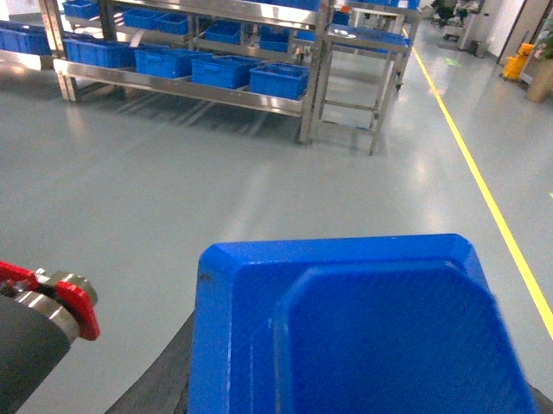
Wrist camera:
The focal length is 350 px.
Input: Determine whether pixel (224, 247) or pixel (292, 79) is closer to the camera. Format: JSON
Output: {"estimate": "pixel (224, 247)"}
Input: Say which is more distant from the camera: pixel (166, 398) or pixel (56, 60). Format: JSON
Output: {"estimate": "pixel (56, 60)"}
Input: Estimate depth: pixel (91, 57). Give it in feet. Roughly is fine. Format: JSON
Output: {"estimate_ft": 8}
Input: Pixel (80, 58) is less than 4 feet from camera, true? Format: JSON
Output: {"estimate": false}
